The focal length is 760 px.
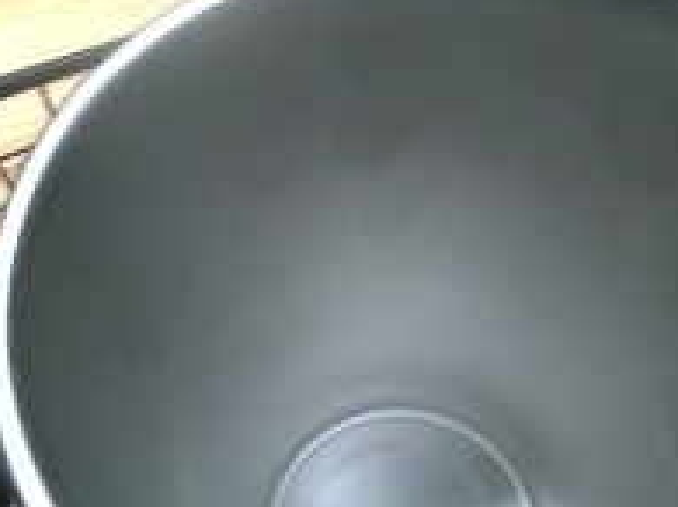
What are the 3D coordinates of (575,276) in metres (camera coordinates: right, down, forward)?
(0.035, 0.003, 0.111)

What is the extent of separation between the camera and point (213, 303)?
8.9 centimetres

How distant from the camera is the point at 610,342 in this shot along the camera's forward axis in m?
0.110

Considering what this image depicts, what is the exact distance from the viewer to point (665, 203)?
0.319 feet

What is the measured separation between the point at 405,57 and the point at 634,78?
0.028 metres

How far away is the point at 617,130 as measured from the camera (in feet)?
0.318

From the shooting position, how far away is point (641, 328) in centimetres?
10.5

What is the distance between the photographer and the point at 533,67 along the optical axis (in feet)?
0.311

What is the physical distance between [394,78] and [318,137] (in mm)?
13

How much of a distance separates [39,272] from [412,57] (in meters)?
0.054

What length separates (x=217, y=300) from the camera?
90 millimetres

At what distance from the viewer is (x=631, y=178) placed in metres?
0.099

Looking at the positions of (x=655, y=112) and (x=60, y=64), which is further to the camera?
(x=60, y=64)

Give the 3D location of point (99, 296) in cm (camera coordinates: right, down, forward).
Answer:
(-2.5, 0.5, 7.8)

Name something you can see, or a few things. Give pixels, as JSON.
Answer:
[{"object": "steel cup", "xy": [495, 317]}]

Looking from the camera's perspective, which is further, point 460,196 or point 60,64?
point 60,64

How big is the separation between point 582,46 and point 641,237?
0.028 metres

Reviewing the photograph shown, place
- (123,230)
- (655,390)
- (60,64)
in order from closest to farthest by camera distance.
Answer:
1. (123,230)
2. (655,390)
3. (60,64)
